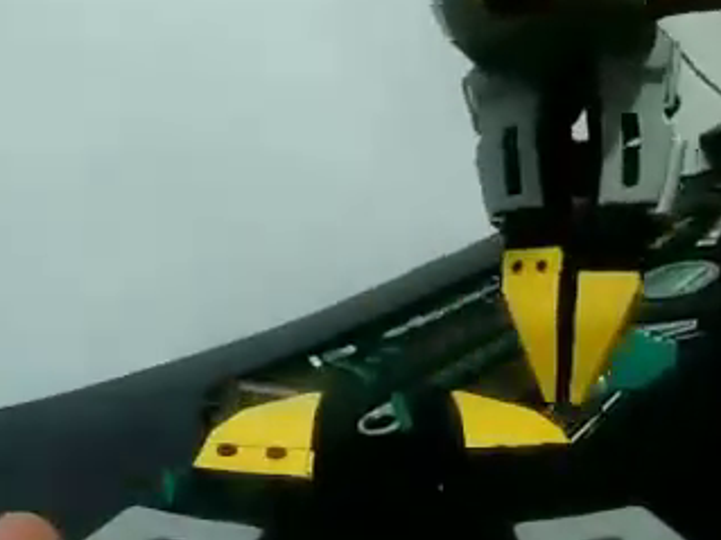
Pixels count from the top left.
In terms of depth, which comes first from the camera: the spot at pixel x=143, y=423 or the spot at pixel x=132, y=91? spot at pixel x=143, y=423
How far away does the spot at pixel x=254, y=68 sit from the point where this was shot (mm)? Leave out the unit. 550
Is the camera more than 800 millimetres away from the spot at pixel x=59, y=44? no
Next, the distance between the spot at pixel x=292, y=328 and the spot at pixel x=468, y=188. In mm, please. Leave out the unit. 352
